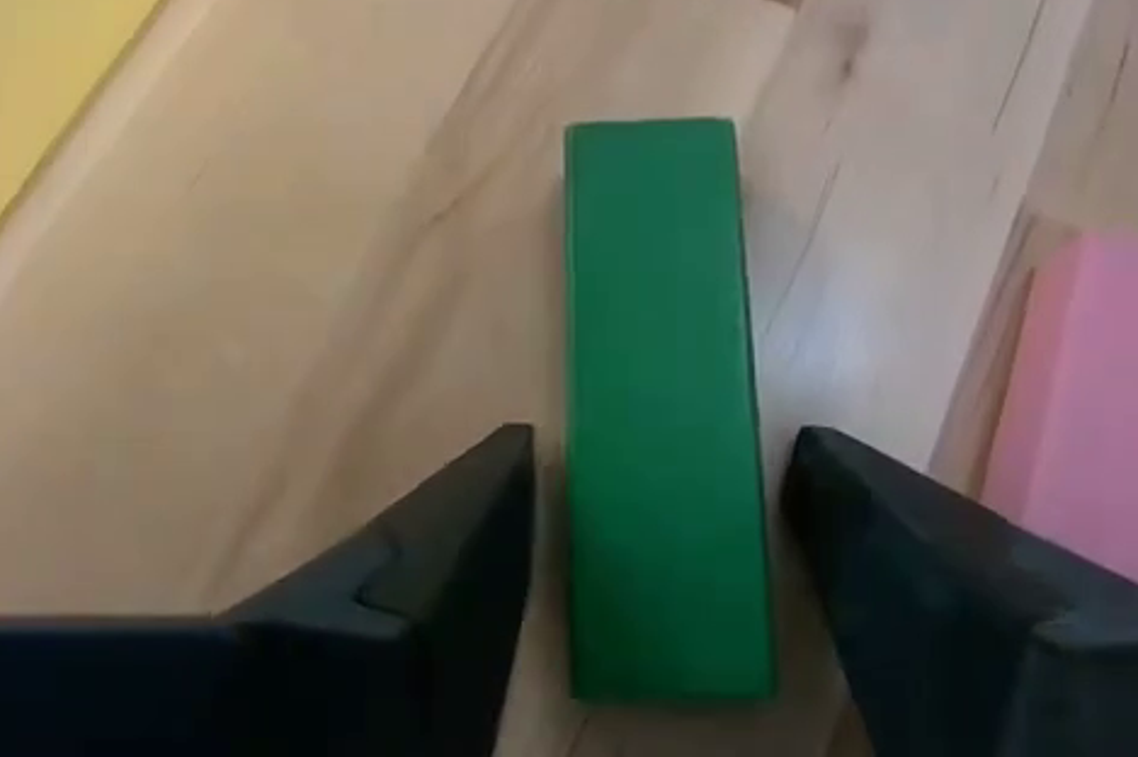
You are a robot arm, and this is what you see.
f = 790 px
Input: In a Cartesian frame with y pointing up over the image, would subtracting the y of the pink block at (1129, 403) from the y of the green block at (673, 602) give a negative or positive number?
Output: negative
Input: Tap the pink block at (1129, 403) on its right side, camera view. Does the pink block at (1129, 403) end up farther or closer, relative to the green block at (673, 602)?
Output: closer
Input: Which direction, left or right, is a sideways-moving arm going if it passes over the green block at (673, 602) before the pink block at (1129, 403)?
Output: right
